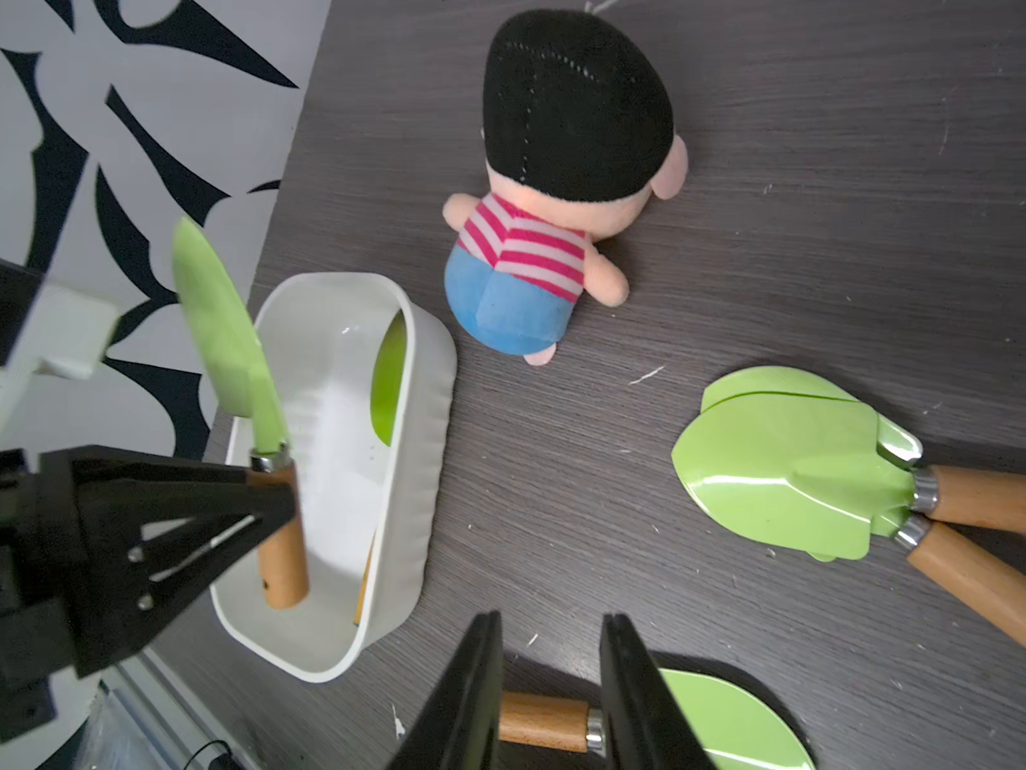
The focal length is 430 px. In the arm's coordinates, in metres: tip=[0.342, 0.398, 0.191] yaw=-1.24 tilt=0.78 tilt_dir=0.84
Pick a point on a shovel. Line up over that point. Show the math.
Shovel: at (792, 463)
Going straight down, the gripper lands at: (693, 540)
Gap right in the image ≈ 0.053 m
Gap up in the image ≈ 0.039 m
Image right, in the arm's axes = (cos(yaw), sin(yaw)) = (cos(-1.24), sin(-1.24)) = (0.325, -0.946)
Image up, in the arm's axes = (-sin(yaw), cos(yaw)) = (0.946, 0.325)
Move = gap right · image right + gap up · image up = 0.053 · (0.325, -0.946) + 0.039 · (0.946, 0.325) = (0.054, -0.037) m
Target = tip + move = (0.342, 0.398) + (0.054, -0.037) = (0.396, 0.361) m
Distance to move = √(0.054² + (-0.037)²) = 0.065 m
Lined up already (within 0.02 m)? 0.065 ≥ 0.02, so no
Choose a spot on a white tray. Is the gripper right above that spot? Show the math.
White tray: at (369, 485)
Going straight down, the gripper lands at: (693, 540)
Gap right in the image ≈ -0.252 m
Gap up in the image ≈ 0.026 m
Image right, in the arm's axes = (cos(yaw), sin(yaw)) = (cos(-1.24), sin(-1.24)) = (0.325, -0.946)
Image up, in the arm's axes = (-sin(yaw), cos(yaw)) = (0.946, 0.325)
Move = gap right · image right + gap up · image up = -0.252 · (0.325, -0.946) + 0.026 · (0.946, 0.325) = (-0.057, 0.247) m
Target = tip + move = (0.342, 0.398) + (-0.057, 0.247) = (0.285, 0.645) m
Distance to move = √((-0.057)² + 0.247²) = 0.253 m
Lined up (within 0.02 m)? 0.253 ≥ 0.02, so no
